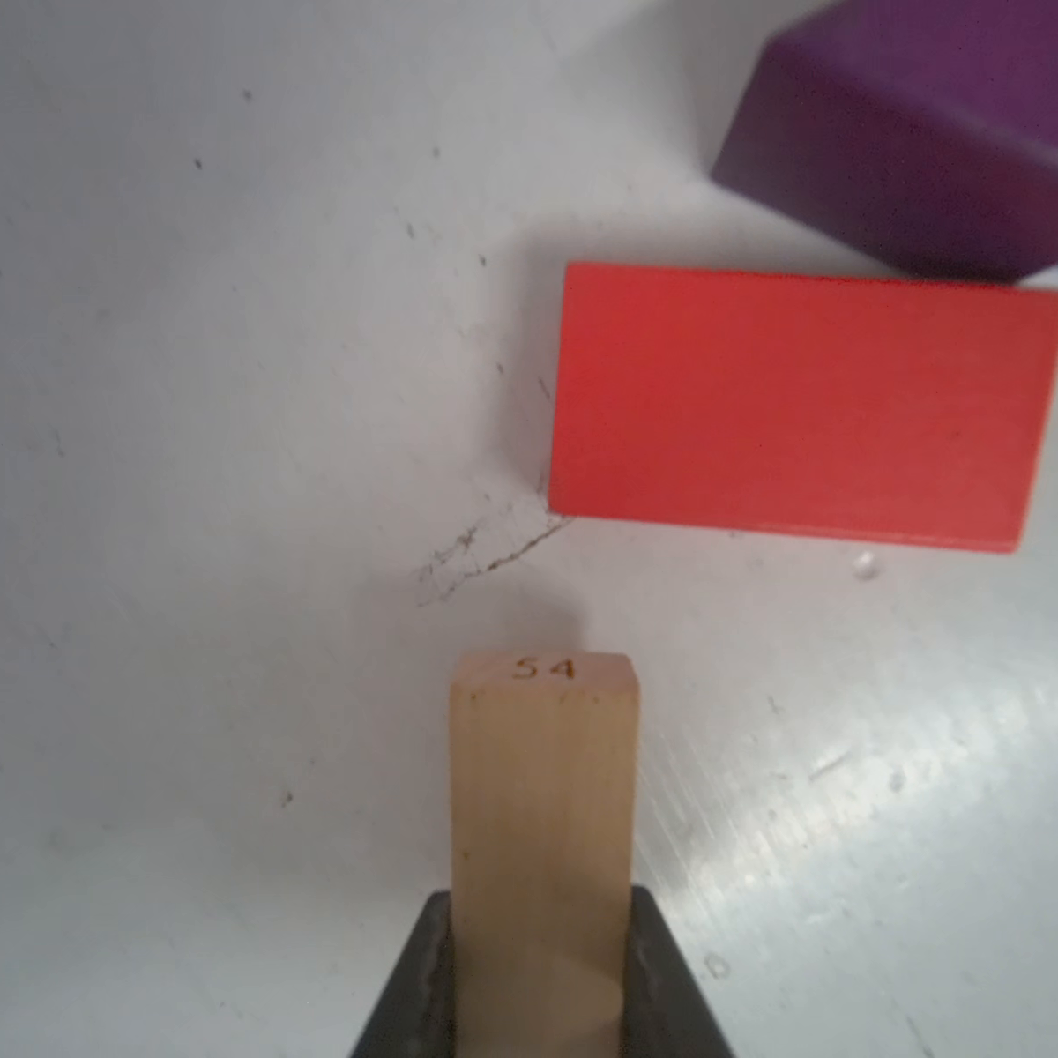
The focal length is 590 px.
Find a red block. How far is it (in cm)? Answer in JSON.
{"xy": [800, 406], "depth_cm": 7.3}
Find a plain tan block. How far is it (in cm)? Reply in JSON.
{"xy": [536, 791], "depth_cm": 7.4}
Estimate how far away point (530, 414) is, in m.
0.088
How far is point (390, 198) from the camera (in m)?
0.086
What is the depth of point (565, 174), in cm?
8.2
